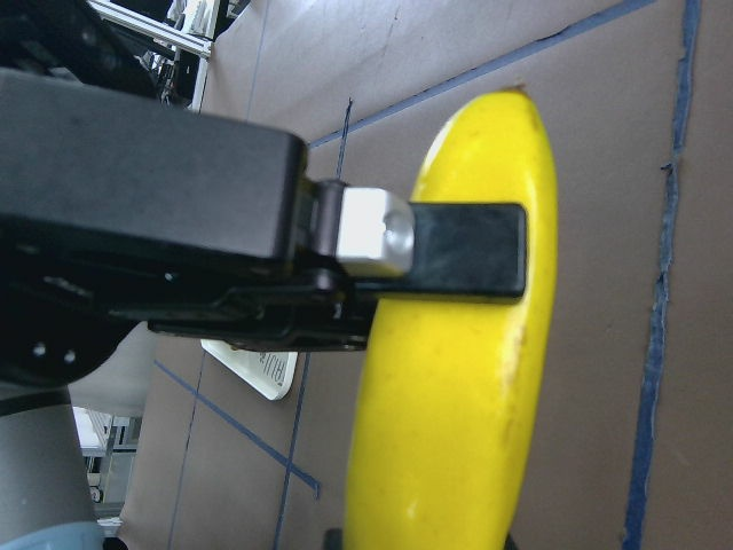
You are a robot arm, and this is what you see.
> What's the camera's distance to the surface at (18, 355)?
Roughly 0.142 m.
> Taking 0.051 m as the threshold, is the surface at (456, 419) beyond it from the camera? Write 1 for yes and 0 for no.
1
> Depth check: which is nearer the camera, the surface at (472, 219) or the surface at (639, 399)?
The surface at (472, 219).
